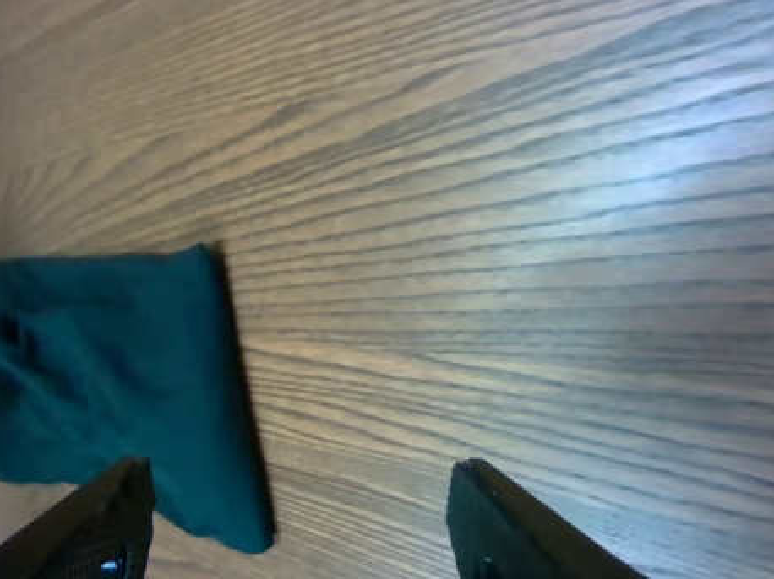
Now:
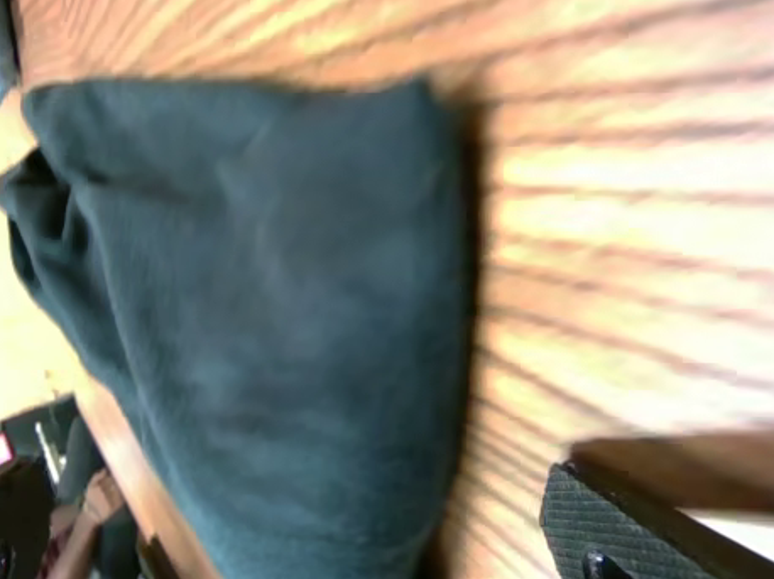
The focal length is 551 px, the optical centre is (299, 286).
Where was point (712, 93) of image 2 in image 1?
[267, 265]
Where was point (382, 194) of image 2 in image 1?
[194, 298]
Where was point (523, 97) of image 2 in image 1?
[231, 266]
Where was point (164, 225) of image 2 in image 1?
[100, 322]
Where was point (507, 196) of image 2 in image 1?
[232, 295]
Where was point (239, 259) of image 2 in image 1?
[139, 330]
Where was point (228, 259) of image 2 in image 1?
[134, 331]
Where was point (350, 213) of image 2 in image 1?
[184, 305]
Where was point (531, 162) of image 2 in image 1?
[236, 284]
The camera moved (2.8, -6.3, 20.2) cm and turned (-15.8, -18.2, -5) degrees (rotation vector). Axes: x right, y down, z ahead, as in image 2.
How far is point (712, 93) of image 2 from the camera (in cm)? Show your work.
In image 1: (267, 265)
Lens distortion: small
Without the rotation = (267, 265) rotated by (15.8, 18.2, 5) degrees = (459, 108)
Shift in x = 459 − 712 = -253 px
Pixels from centre = 459 − 299 = 160 px
Depth = (focal length × move right − pixels from centre × move ahead) ÷ shift = (551 × 2.8 − 160 × 20.2) ÷ (-253) = (1542.8 − 3232) ÷ (-253) = -1689.2 ÷ (-253) = 6.7 cm
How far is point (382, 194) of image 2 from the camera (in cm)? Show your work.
In image 1: (194, 298)
Lens distortion: small
Without the rotation = (194, 298) rotated by (15.8, 18.2, 5) degrees = (377, 141)
Shift in y = 141 − 194 = -53 px
Pixels from centre = 141 − 286 = -145 px
Depth = (focal length × move down − pixels from centre × move ahead) ÷ shift = (551 × (-6.3) − (-145) × 20.2) ÷ (-53) = (-3471.3 − (-2929)) ÷ (-53) = -542.3 ÷ (-53) = 10.2 cm
